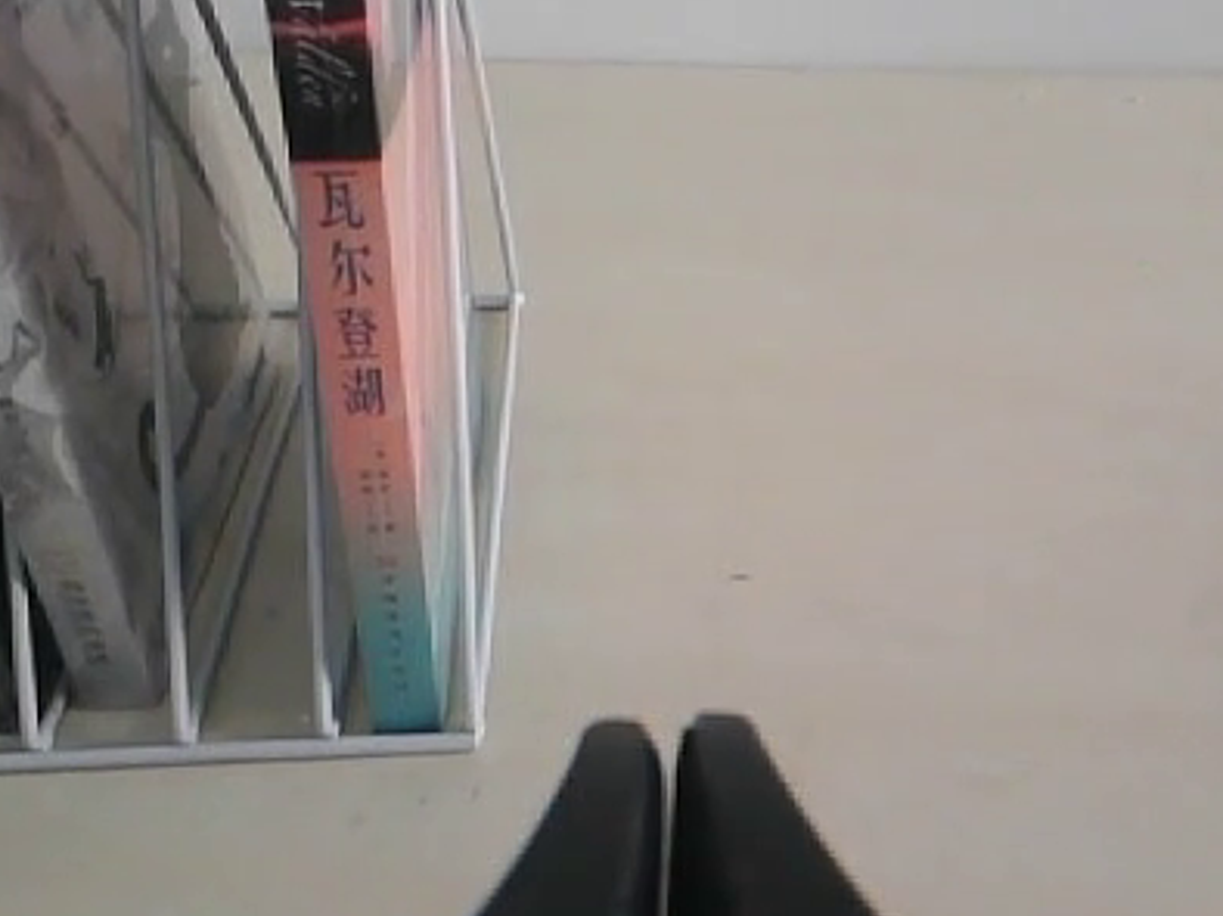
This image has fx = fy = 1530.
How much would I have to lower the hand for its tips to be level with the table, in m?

0.174 metres

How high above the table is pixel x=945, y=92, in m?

0.000 metres

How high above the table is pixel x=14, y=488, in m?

0.068 metres

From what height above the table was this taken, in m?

0.272 metres

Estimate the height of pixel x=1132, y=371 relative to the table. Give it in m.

0.000 metres

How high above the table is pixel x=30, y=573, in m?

0.043 metres

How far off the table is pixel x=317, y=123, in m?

0.156 metres

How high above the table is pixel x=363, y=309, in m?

0.117 metres

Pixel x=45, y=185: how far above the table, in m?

0.125 metres

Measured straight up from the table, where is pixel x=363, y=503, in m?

0.069 metres

